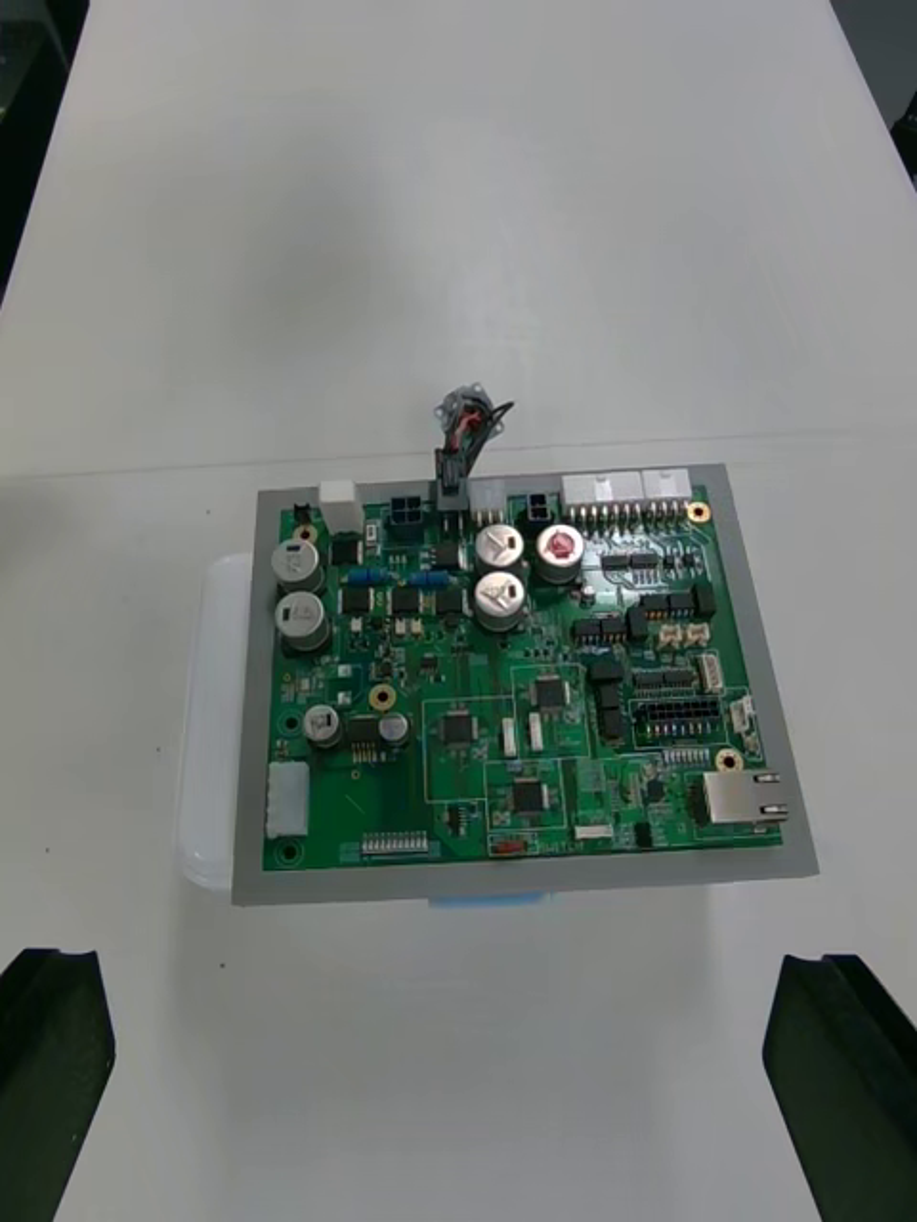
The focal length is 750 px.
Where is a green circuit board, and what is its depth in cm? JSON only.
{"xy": [612, 707], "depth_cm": 26.3}
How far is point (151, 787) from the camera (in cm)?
39.9
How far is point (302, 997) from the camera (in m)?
0.36
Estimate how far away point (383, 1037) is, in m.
0.35
